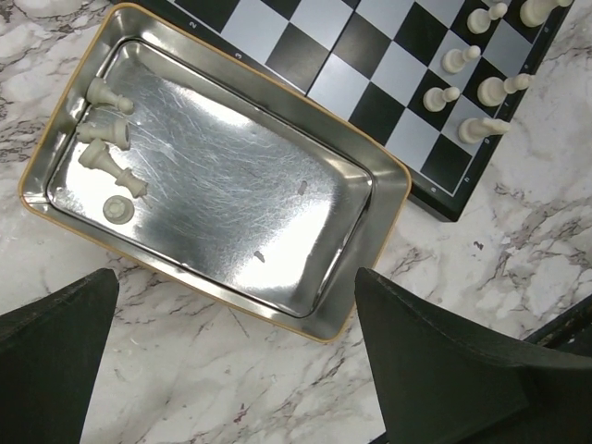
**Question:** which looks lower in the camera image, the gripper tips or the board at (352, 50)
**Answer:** the gripper tips

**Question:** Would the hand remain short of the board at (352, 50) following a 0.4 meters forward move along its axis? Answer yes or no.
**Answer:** no

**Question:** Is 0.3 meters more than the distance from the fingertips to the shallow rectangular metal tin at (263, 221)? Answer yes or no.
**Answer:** yes

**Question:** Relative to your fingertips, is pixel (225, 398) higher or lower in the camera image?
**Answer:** lower

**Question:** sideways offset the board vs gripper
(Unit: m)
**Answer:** 0.072 meters to the right

